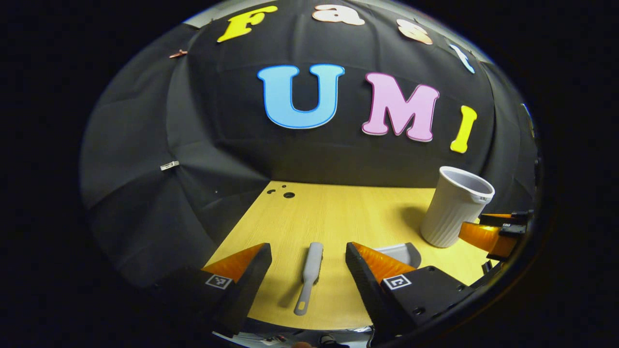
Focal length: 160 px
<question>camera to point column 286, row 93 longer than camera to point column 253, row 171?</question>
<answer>no</answer>
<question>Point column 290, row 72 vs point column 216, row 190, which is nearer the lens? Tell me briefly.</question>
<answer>Going with point column 290, row 72.</answer>
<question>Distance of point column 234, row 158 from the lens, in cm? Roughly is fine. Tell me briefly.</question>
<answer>69 centimetres, roughly.</answer>
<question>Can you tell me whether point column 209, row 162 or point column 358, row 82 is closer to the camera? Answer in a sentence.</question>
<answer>Point column 358, row 82 is closer to the camera.</answer>
